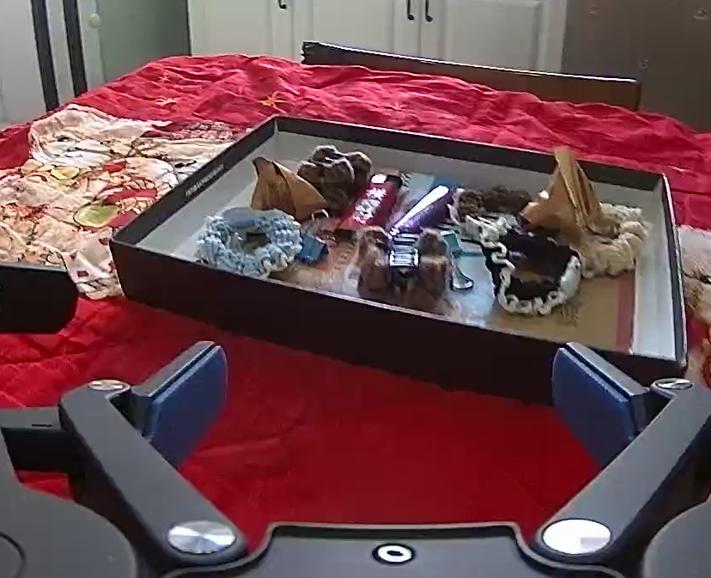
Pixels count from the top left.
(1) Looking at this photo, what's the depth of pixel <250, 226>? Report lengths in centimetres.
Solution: 41.6 cm.
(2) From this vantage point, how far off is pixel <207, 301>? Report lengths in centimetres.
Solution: 35.3 cm.
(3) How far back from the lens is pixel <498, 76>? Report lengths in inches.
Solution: 30.3 in.
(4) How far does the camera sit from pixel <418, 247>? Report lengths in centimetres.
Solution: 36.9 cm.
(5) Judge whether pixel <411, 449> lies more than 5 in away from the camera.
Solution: Yes.
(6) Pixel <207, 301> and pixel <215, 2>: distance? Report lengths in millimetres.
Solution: 2041 mm.
